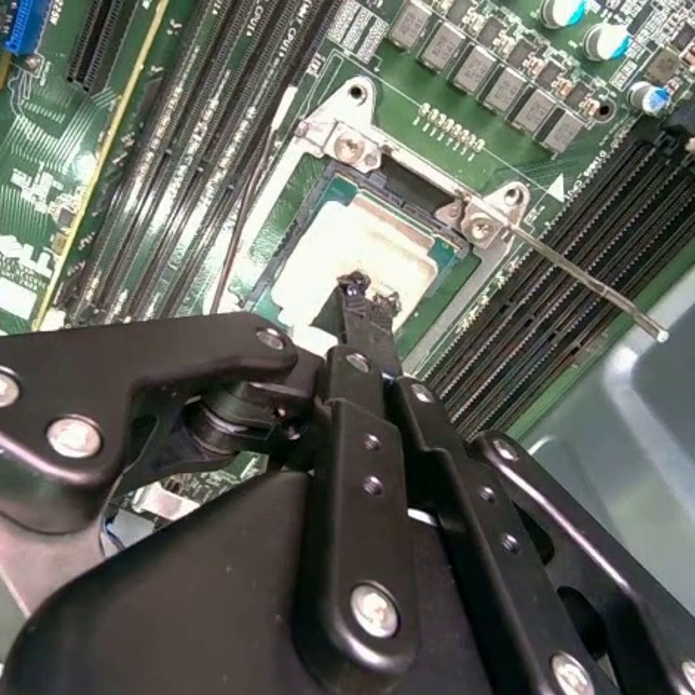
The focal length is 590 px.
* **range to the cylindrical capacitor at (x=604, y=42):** 14.8 cm
